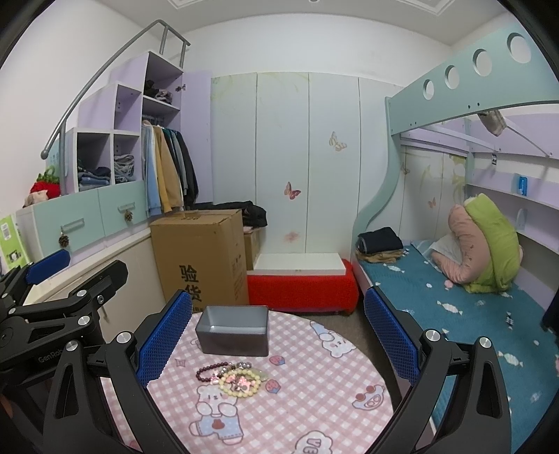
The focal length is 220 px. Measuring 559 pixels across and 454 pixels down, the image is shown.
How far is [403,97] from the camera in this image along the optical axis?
1049 mm

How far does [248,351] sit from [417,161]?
5.988 ft

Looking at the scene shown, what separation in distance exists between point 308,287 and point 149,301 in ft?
3.391

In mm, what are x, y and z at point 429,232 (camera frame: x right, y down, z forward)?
(1394, -5, 1596)

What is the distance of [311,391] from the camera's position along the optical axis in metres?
0.307

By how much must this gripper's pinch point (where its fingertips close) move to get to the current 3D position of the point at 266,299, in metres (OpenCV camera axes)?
(-0.068, 0.441, 1.375)

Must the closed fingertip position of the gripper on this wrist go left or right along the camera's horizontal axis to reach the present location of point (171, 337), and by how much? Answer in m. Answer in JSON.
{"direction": "left", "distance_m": 0.050}

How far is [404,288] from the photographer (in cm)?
107.8

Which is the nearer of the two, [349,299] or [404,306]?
[404,306]

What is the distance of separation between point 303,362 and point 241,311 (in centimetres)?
18.2

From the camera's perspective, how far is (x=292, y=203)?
1688 millimetres

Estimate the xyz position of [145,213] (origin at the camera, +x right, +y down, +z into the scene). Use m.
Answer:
(-0.791, -0.116, 1.146)

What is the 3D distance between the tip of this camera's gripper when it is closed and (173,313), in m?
0.063

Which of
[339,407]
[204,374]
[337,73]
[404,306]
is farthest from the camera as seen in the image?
[337,73]

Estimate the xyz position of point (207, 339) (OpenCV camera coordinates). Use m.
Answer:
(-0.139, 0.216, 0.384)

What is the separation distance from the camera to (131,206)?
101.7 cm

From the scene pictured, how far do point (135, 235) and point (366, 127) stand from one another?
176.9cm

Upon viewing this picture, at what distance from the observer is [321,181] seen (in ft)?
5.286

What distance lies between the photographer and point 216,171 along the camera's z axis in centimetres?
165.9

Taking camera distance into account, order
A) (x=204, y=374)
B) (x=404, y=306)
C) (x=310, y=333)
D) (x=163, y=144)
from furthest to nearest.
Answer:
(x=163, y=144)
(x=404, y=306)
(x=310, y=333)
(x=204, y=374)

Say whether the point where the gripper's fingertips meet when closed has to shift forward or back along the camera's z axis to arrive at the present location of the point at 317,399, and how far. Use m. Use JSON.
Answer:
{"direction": "forward", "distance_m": 0.159}

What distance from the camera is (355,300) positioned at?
4.819 ft

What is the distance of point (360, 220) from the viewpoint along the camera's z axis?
163.7 centimetres

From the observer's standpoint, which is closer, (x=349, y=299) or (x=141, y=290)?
(x=141, y=290)

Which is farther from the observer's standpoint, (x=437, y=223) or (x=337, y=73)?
(x=437, y=223)

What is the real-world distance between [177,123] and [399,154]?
1.808 meters

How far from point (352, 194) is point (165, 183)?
4.440 ft
